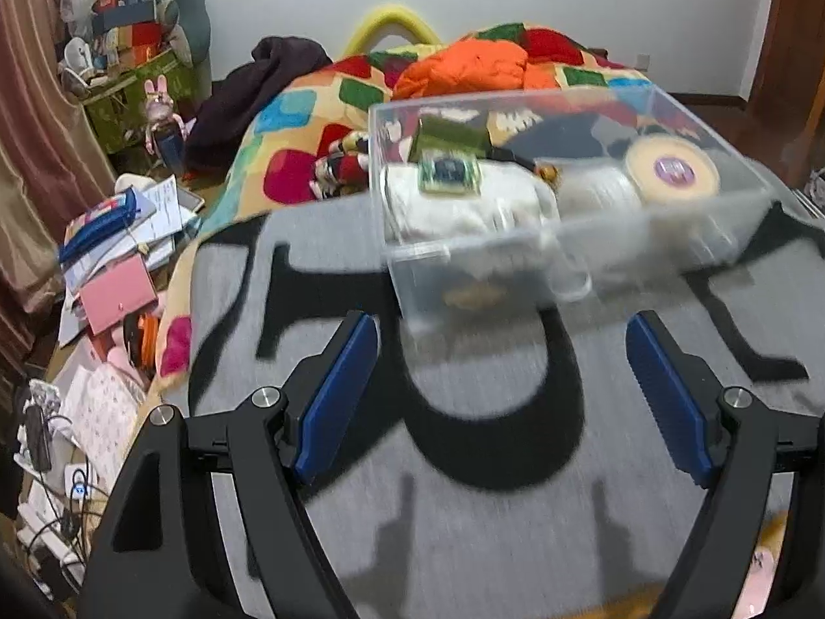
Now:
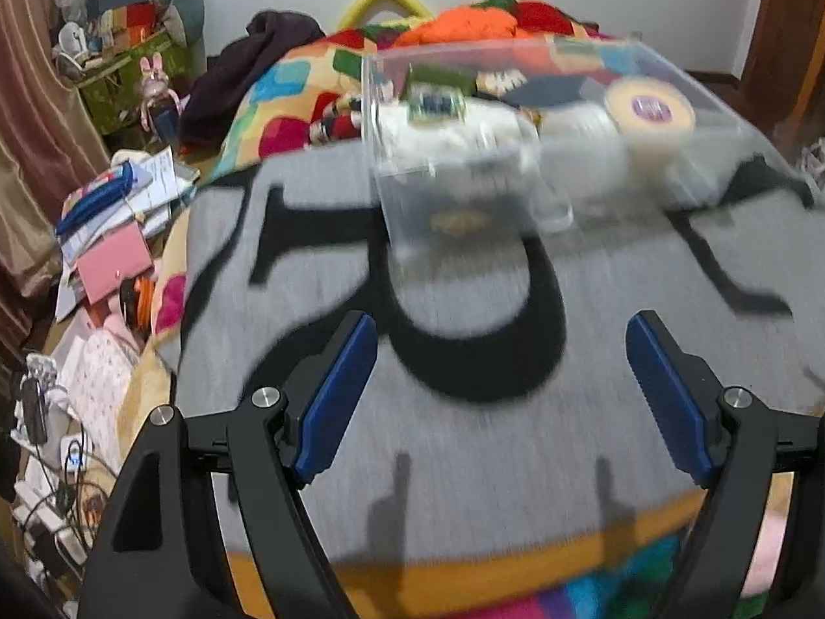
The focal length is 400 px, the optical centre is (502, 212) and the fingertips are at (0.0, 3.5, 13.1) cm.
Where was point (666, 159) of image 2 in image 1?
[688, 223]
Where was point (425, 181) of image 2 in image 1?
[440, 262]
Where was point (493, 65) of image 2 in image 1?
[504, 106]
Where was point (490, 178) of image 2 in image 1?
[507, 257]
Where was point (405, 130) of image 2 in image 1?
[416, 200]
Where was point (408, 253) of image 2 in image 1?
[421, 327]
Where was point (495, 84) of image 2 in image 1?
[507, 124]
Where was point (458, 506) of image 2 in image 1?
[477, 588]
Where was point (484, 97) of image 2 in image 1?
[498, 157]
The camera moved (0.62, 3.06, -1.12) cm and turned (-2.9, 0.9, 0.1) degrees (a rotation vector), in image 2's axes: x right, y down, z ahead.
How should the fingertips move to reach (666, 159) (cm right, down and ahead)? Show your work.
In image 1: (688, 223)
Lens distortion: too large to triangulate
Depth by eye: about 24.0 cm
Right of the camera: about 10.5 cm
Down from the camera: about -3.4 cm
Offset = (right, down, depth) - fingertips = (10.5, -3.4, 24.0) - (0.0, 3.5, 13.1) = (10.5, -6.9, 10.9) cm
Would closing now pinch that exact spot? no
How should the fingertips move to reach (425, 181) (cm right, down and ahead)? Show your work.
In image 1: (440, 262)
Lens distortion: small
Without the rotation = (440, 262) rotated by (2.9, -0.9, -0.1) degrees = (434, 242)
Disparity in y = 242 - 181 = 61 px
Pixels from centre = 242 - 212 = 30 px
Depth = (focal length * move down - pixels from centre * move ahead) / disparity = (400 * 3.06 - 30 * (-1.12)) / 61 = (1224 - (-33.6)) / 61 = 1257.6 / 61 = 20.6 cm
Right of the camera = (x - centre x) * depth / focal length = (425 - 502) * 20.6 / 400 = -4.0 cm
Down from the camera = (y - centre y) * depth / focal length = (181 - 212) * 20.6 / 400 = -1.6 cm
Offset = (right, down, depth) - fingertips = (-4.0, -1.6, 20.6) - (0.0, 3.5, 13.1) = (-4.0, -5.1, 7.5) cm
Would closing now pinch that exact spot? no
